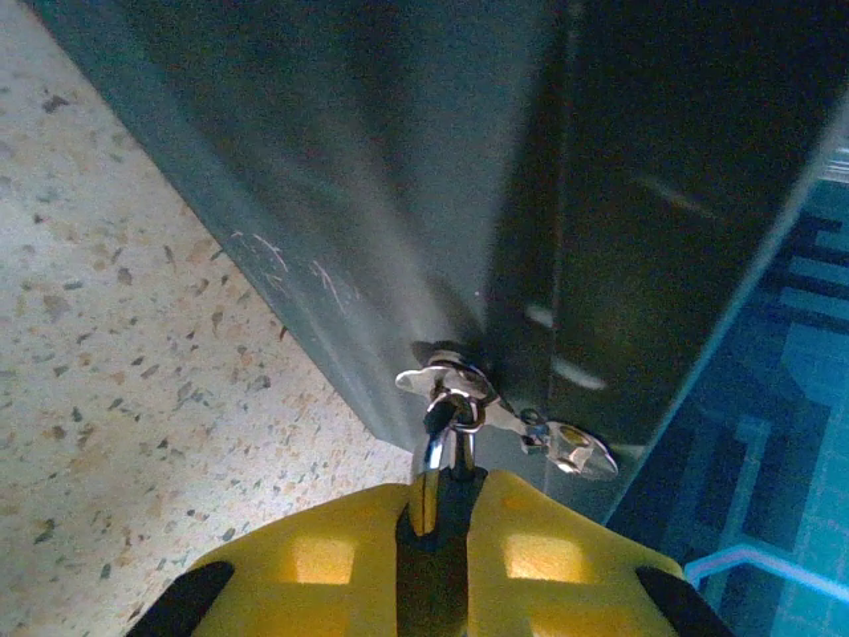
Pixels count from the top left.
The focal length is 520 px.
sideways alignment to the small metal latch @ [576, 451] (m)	0.026 to the right
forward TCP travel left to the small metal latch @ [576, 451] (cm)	0.6
